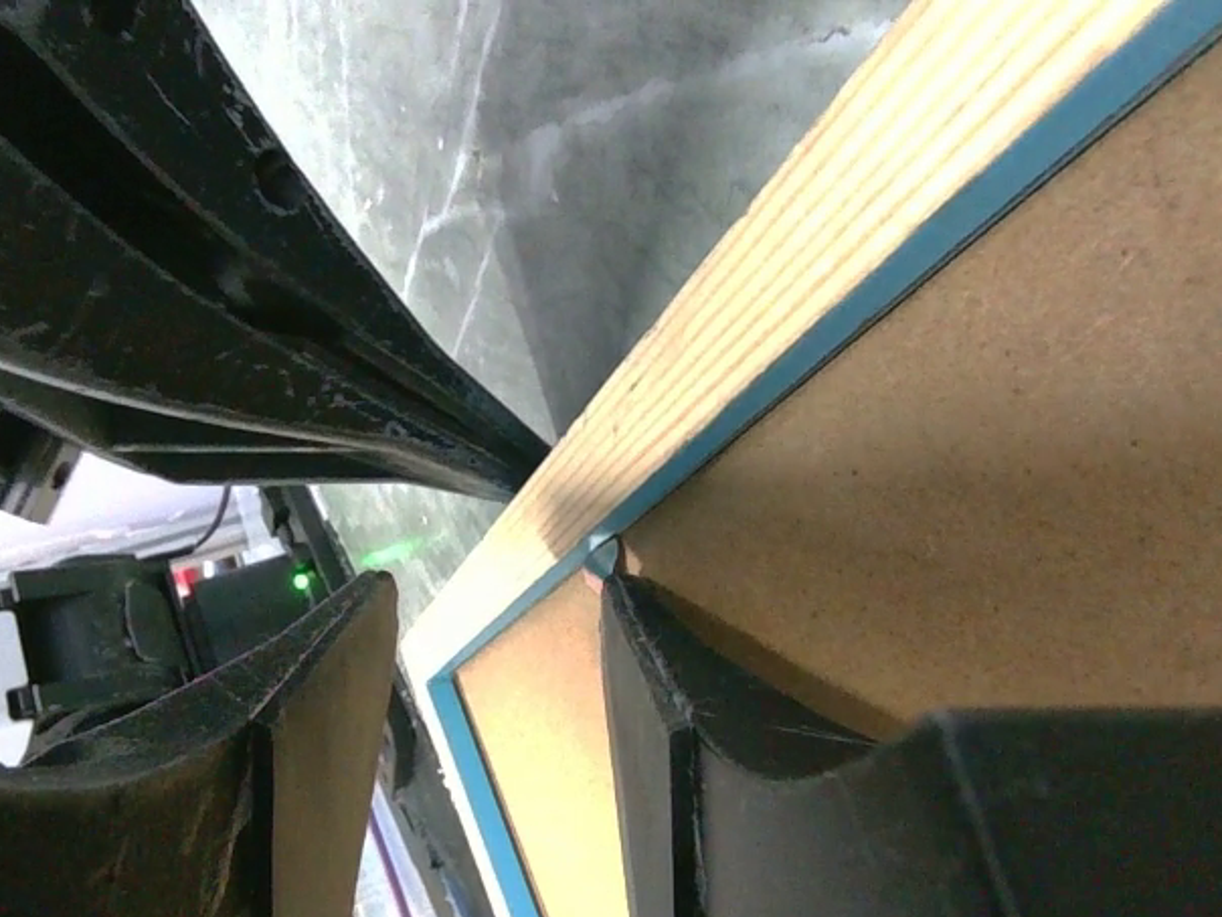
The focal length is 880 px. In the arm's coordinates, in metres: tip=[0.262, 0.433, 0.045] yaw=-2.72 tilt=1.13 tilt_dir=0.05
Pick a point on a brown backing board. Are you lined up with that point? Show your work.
Brown backing board: pixel (1044, 511)
Spot straight below the gripper: (563, 573)
Error right in the picture ~ 0.070 m
Error up in the picture ~ 0.050 m
Picture right, in the arm's axes = (cos(yaw), sin(yaw)) = (cos(-2.72), sin(-2.72)) = (-0.912, -0.409)
Picture up, in the arm's axes = (-sin(yaw), cos(yaw)) = (0.409, -0.912)
Move = error right * picture right + error up * picture up = 0.070 * (-0.912, -0.409) + 0.050 * (0.409, -0.912) = (-0.043, -0.074) m
Target = tip + move = (0.262, 0.433) + (-0.043, -0.074) = (0.219, 0.359) m
Distance to move = sqrt((-0.043)**2 + (-0.074)**2) = 0.086 m
Lined up (within 0.02 m)? 0.086 >= 0.02, so no
